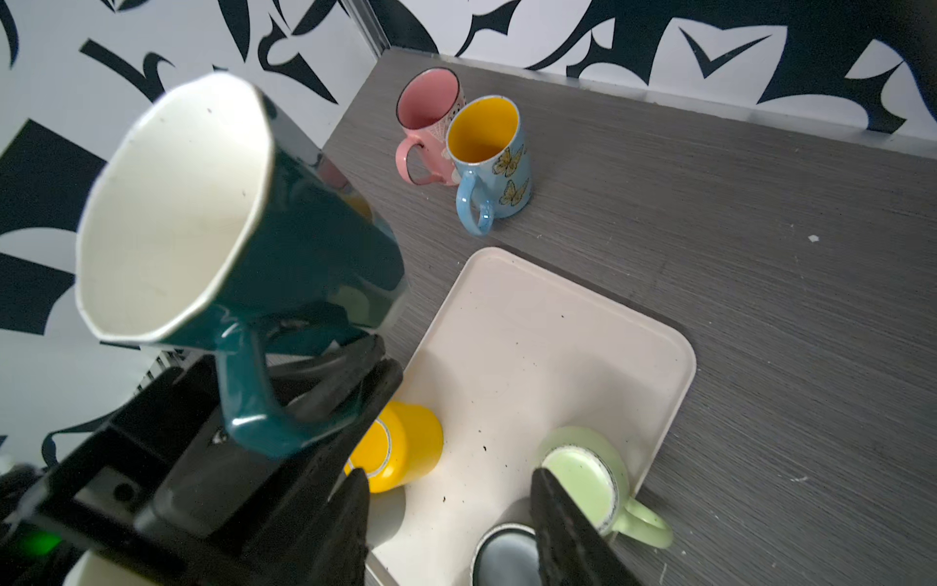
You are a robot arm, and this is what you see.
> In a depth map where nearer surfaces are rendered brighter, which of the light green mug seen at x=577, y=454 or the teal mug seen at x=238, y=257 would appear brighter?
The teal mug
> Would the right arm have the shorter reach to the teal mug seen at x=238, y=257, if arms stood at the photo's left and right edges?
No
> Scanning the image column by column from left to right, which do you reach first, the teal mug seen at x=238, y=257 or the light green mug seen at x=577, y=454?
The teal mug
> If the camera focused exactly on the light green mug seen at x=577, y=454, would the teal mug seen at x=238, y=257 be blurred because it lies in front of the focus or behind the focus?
In front of the focus
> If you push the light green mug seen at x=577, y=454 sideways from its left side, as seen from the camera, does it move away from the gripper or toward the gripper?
Away from the gripper
